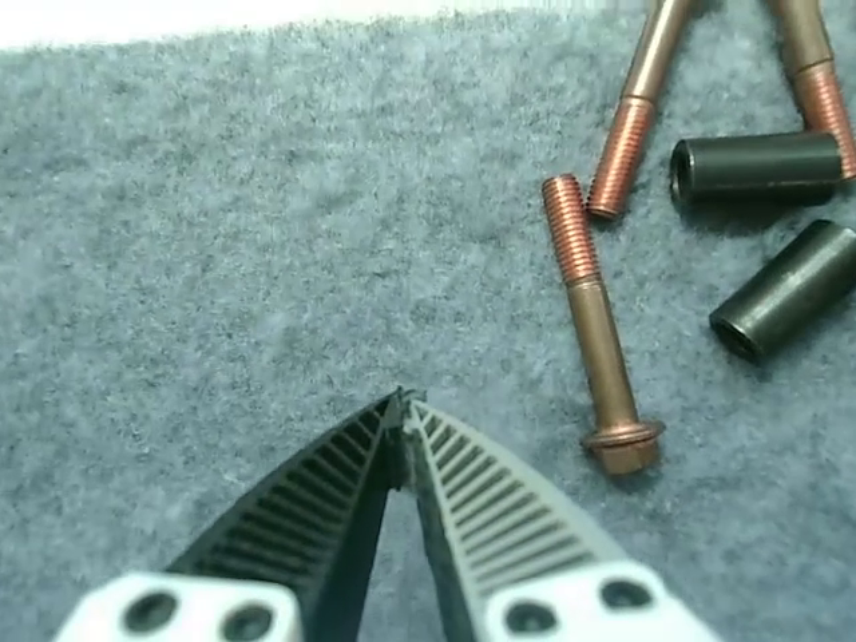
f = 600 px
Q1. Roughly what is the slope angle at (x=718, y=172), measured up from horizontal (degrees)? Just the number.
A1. 9

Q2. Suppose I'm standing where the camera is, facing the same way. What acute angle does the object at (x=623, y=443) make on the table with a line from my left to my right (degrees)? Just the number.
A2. 74

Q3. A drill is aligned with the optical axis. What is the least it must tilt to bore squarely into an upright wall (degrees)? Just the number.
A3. 84

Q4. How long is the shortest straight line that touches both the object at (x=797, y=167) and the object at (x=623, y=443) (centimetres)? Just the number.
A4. 2.2

